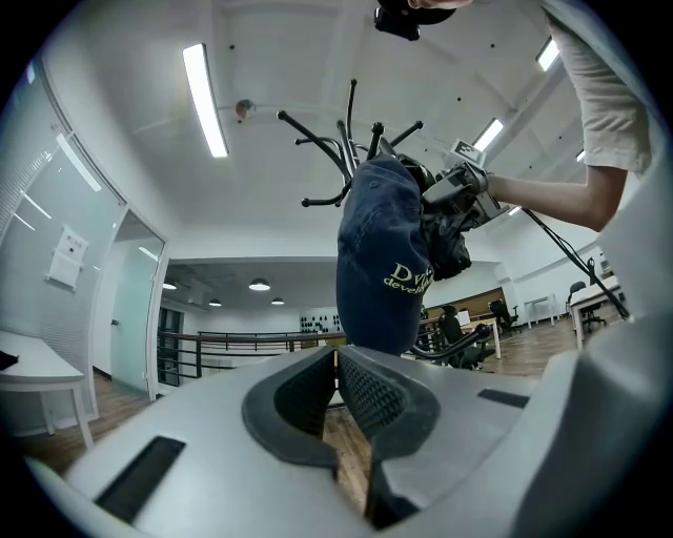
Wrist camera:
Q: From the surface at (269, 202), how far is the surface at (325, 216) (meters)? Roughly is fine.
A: approx. 1.06m
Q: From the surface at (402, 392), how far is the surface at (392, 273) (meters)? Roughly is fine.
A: approx. 0.11m
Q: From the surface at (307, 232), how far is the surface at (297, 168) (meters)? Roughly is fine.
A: approx. 1.14m
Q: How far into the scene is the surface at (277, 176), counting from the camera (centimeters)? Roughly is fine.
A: approx. 247cm
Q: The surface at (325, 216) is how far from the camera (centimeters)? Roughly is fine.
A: approx. 283cm
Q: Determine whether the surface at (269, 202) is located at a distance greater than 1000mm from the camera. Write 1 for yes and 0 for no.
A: 1
